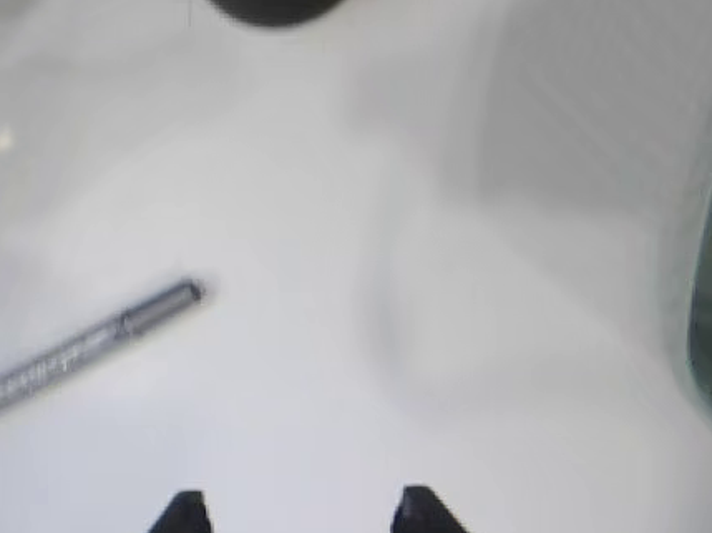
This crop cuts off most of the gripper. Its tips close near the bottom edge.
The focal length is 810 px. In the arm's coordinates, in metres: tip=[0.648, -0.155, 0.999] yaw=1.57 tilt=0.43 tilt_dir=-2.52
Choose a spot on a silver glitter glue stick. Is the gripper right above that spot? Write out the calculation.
Silver glitter glue stick: pixel (136, 321)
Spot straight below the gripper: (422, 364)
Gap right in the image ≈ -0.118 m
Gap up in the image ≈ 0.016 m
Image right, in the arm's axes = (cos(yaw), sin(yaw)) = (cos(1.57), sin(1.57)) = (0.001, 1.000)
Image up, in the arm's axes = (-sin(yaw), cos(yaw)) = (-1.000, 0.001)
Move = gap right × image right + gap up × image up = -0.118 × (0.001, 1.000) + 0.016 × (-1.000, 0.001) = (-0.016, -0.118) m
Goal = tip + move = (0.648, -0.155) + (-0.016, -0.118) = (0.632, -0.273) m
Length of the move = √((-0.016)² + (-0.118)²) = 0.119 m
Lined up (within 0.02 m)? 0.119 ≥ 0.02, so no
